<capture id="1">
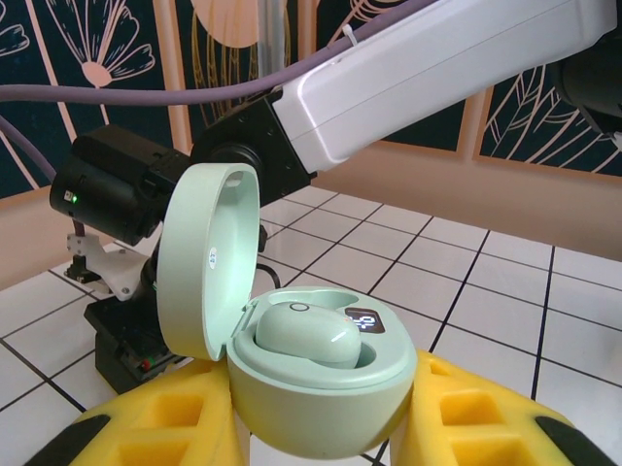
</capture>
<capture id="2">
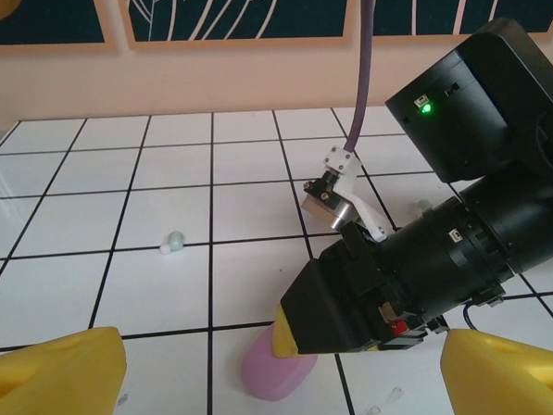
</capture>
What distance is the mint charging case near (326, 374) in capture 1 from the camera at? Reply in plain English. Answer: Its depth is about 65 millimeters.
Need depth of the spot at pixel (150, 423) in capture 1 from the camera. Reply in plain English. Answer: I'd estimate 65 millimeters.
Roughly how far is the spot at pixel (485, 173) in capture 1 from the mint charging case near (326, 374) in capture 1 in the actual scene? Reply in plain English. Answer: approx 727 millimeters
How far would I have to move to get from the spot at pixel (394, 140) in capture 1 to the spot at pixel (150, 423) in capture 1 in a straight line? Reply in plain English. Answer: Approximately 766 millimeters.
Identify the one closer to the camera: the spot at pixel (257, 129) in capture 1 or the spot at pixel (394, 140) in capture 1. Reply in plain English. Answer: That's the spot at pixel (257, 129) in capture 1.
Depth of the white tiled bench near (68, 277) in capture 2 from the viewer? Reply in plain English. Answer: It's 343 millimeters away.
